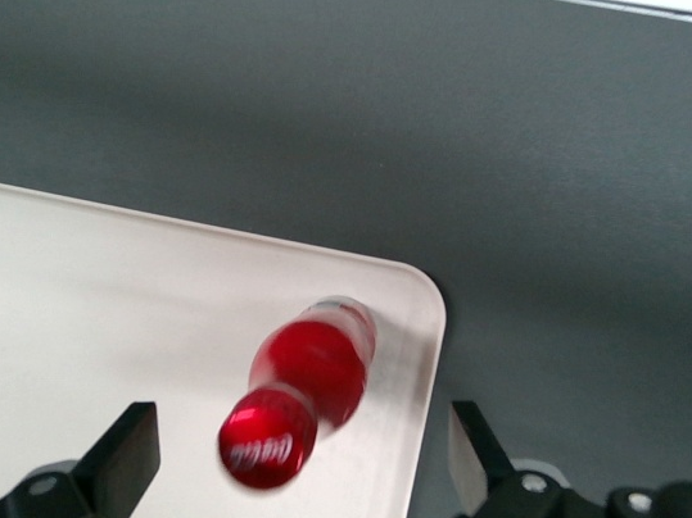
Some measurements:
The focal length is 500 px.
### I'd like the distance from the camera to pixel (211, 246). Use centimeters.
33.6 cm

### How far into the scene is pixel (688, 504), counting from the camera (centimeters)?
9.7 cm

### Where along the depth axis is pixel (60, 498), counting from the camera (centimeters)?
9.6 cm

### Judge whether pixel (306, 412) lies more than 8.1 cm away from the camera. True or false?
true

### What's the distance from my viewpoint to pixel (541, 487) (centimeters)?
9.5 cm

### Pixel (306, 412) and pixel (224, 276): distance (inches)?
7.4 in

